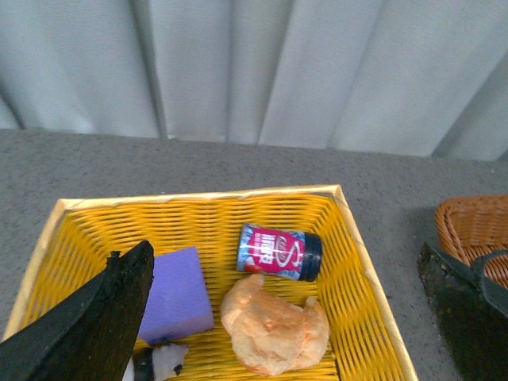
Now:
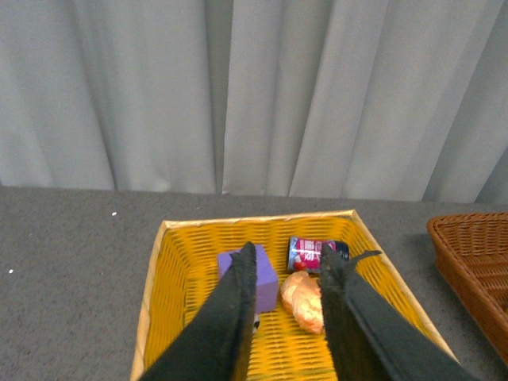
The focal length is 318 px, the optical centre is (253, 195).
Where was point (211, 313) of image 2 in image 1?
on the gripper
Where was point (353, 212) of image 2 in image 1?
[337, 188]
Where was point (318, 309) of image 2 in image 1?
[265, 354]
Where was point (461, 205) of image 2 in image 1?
[479, 165]
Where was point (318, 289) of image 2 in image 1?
[270, 320]
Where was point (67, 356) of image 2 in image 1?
out of view
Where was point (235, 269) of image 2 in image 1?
on the gripper
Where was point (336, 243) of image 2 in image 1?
[307, 237]
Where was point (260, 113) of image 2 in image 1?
[210, 28]
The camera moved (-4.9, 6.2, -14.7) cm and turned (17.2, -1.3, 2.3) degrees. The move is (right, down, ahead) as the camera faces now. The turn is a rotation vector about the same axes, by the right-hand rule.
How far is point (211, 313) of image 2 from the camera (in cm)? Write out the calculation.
Same point in image 1: it moves with the camera, so can't triangulate
Depth by eye ≈ 6.8 cm
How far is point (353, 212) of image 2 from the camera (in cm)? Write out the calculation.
Same point in image 1: (337, 188)
Lens distortion: small
Corrected for the turn = (337, 188) rotated by (-17.2, 1.3, -2.3) degrees = (350, 282)
Disparity in y = 282 - 212 = 70 px
Pixels from centre = 282 - 195 = 87 px
Depth = (focal length × move down - pixels from centre × move ahead) / disparity = (318 × 6.2 - 87 × (-14.7)) / 70 = (1971.6 - (-1278.9)) / 70 = 3250.5 / 70 = 46.4 cm
